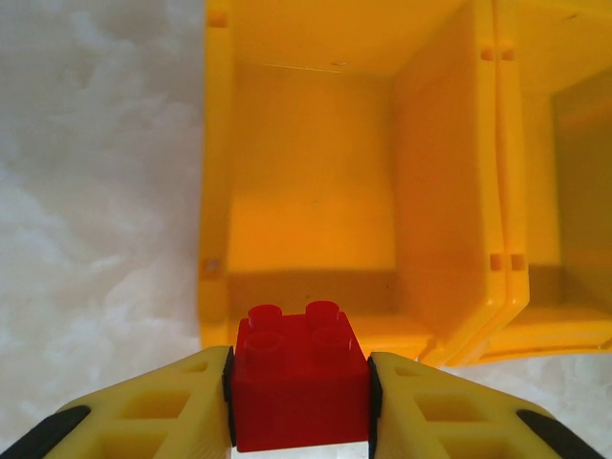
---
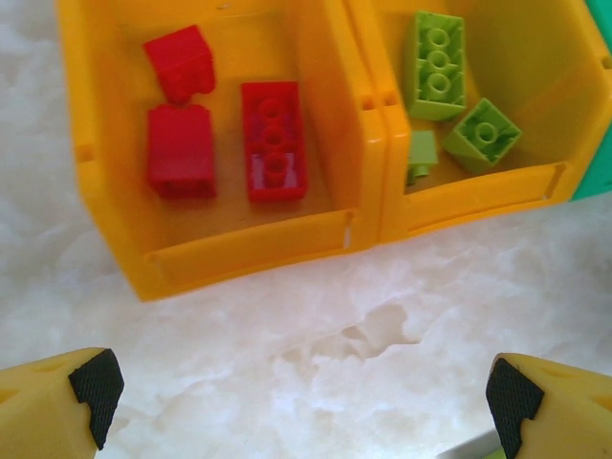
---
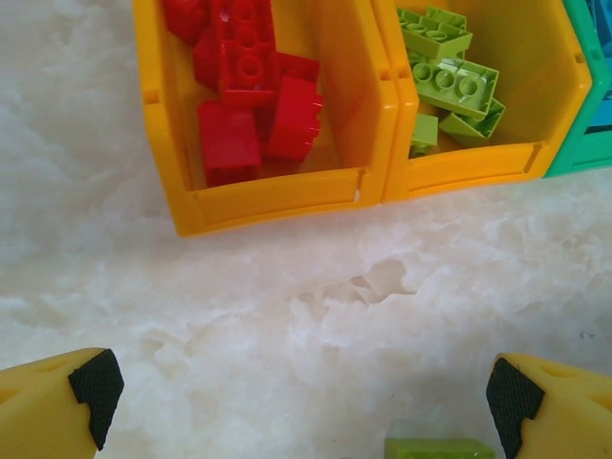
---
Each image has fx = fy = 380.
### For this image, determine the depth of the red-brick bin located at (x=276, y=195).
around 8 inches

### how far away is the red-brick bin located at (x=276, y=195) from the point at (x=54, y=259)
around 5 inches

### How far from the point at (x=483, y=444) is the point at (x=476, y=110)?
around 8 inches

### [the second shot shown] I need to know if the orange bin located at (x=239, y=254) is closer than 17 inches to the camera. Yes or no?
yes

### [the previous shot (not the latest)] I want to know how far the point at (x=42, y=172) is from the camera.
around 8 inches

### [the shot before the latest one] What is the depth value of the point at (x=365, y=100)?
around 6 inches

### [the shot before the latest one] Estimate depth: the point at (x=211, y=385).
around 8 inches

